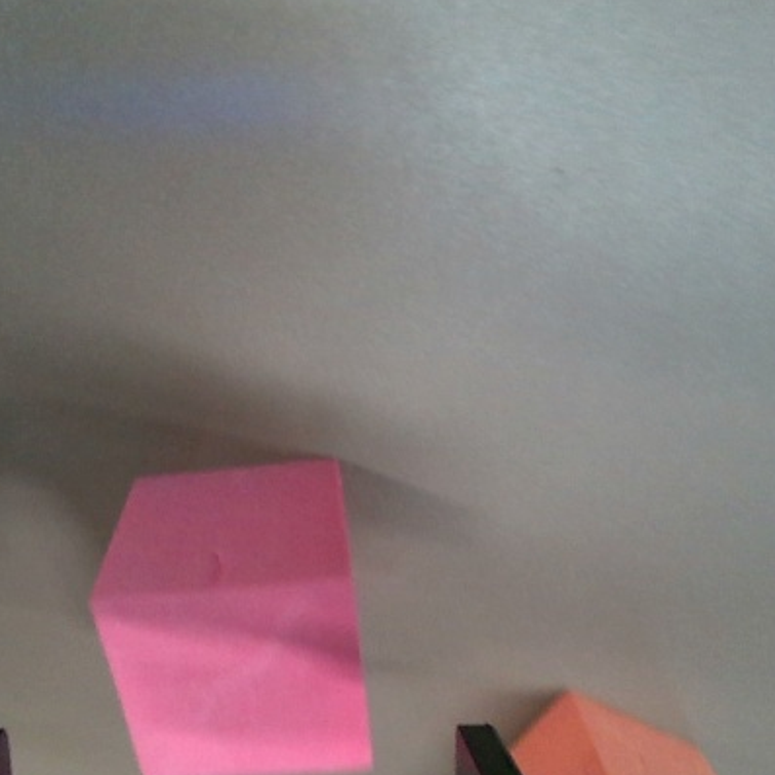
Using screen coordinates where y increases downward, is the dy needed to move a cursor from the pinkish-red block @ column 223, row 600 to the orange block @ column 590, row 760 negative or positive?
Positive.

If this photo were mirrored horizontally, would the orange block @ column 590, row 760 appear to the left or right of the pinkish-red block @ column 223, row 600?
Left.

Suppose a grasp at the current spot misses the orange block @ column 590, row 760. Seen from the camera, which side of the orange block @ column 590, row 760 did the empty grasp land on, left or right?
Left.

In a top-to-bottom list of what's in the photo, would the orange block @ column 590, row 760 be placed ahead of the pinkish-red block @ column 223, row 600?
No.

